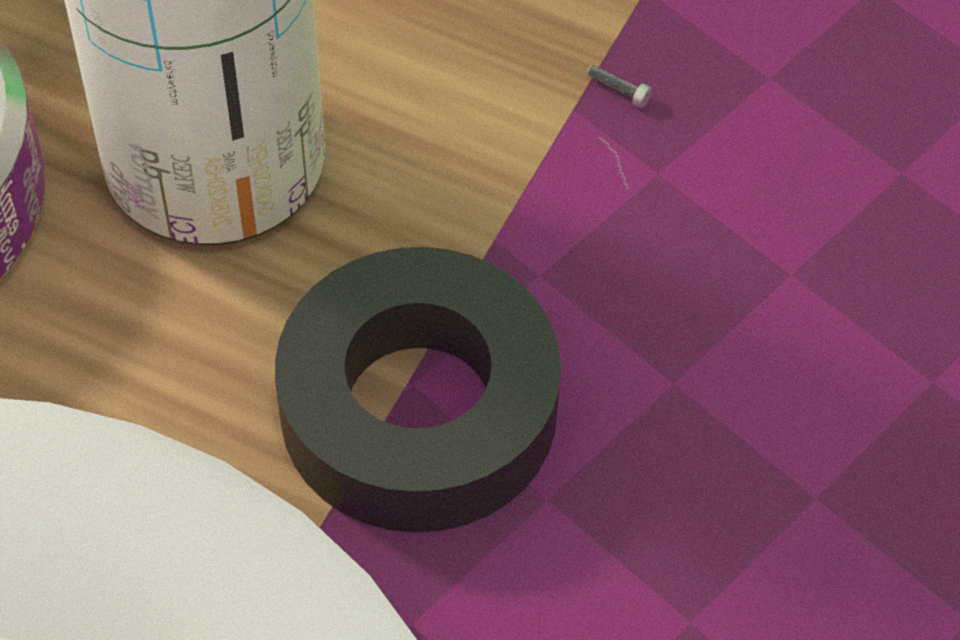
Let me know the depth of the bolt at [622, 86]. Answer: 52.7 cm
Checking: how far is the bolt at [622, 86] from the spot at [63, 212]? Answer: 13.9 cm
depth of the spot at [117, 500] Answer: 45.4 cm
